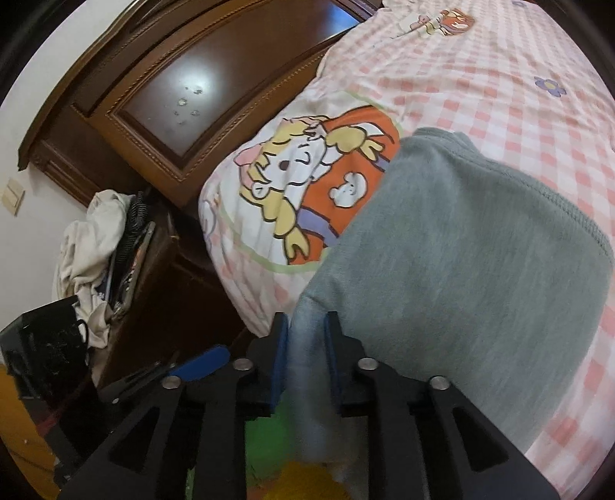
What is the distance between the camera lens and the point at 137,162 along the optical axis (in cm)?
34.1

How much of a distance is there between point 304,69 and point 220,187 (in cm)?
34.5

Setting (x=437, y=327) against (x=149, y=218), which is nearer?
(x=437, y=327)

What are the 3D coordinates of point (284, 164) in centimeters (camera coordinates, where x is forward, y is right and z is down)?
(28.0, -2.9, -11.8)

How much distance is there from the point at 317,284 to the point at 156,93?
0.513m

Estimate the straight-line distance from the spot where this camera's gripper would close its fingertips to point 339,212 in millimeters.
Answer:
100

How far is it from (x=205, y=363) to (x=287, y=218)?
15.2 centimetres

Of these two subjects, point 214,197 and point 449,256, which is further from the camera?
point 214,197

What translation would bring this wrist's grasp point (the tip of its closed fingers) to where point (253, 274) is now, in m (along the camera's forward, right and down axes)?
(0.117, -0.059, -0.019)

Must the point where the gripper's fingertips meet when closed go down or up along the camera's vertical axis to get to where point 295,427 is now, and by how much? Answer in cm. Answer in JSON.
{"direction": "down", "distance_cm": 4.9}

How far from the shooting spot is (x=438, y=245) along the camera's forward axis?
0.327 ft

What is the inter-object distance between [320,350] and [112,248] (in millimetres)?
411

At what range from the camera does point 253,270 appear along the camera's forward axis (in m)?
0.246

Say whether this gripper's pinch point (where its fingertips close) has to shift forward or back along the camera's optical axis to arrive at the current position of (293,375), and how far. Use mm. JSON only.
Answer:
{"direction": "back", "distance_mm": 22}

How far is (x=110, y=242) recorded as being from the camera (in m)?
0.312

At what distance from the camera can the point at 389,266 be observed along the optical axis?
0.362 ft

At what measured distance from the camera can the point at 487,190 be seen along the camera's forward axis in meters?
0.090

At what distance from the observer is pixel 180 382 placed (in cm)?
6.4

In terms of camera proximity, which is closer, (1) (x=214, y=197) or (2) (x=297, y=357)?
(2) (x=297, y=357)

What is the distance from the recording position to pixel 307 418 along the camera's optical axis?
0.098 meters

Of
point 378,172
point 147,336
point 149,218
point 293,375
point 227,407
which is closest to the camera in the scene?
point 227,407

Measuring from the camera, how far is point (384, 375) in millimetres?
70

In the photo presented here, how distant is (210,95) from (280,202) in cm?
33.3

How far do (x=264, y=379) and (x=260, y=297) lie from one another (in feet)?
0.528

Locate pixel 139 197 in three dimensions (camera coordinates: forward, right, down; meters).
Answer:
(0.429, -0.386, -0.140)

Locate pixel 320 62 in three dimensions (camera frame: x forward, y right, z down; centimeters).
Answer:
(39.4, 2.9, -43.9)

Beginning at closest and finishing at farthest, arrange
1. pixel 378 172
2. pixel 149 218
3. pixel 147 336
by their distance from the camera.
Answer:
1. pixel 378 172
2. pixel 147 336
3. pixel 149 218
